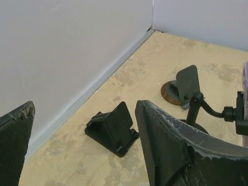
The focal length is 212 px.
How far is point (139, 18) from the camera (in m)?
0.804
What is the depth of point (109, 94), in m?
0.610
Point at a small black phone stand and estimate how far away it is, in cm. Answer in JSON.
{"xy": [113, 129], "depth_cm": 42.9}
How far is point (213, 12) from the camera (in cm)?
75.1
